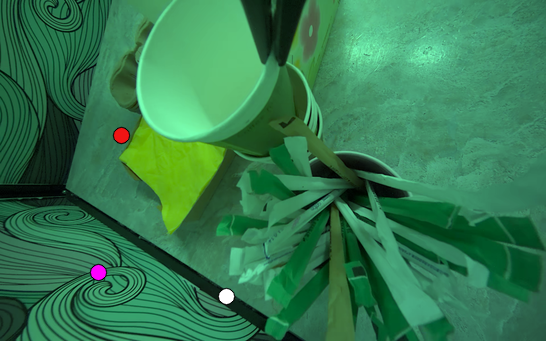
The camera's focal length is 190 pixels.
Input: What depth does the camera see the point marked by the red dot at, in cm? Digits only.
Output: 51.4
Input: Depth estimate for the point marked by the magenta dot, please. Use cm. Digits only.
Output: 38.7
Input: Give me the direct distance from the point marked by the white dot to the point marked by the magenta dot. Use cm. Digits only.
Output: 26.6
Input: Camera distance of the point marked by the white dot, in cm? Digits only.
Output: 38.0
